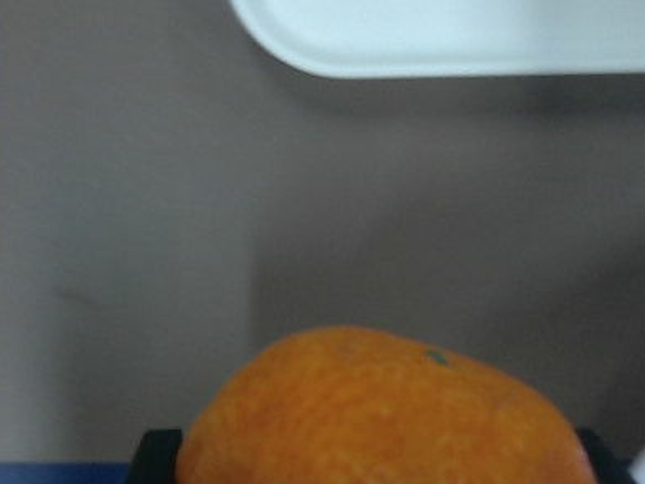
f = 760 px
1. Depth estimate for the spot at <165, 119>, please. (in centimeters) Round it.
Approx. 22 cm
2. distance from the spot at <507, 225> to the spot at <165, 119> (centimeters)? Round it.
Approx. 10 cm
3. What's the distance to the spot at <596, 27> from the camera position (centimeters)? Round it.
Approx. 21 cm
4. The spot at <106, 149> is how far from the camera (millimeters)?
Approx. 216 mm
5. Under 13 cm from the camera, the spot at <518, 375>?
Nope
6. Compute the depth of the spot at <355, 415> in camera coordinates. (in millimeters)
Approx. 135 mm
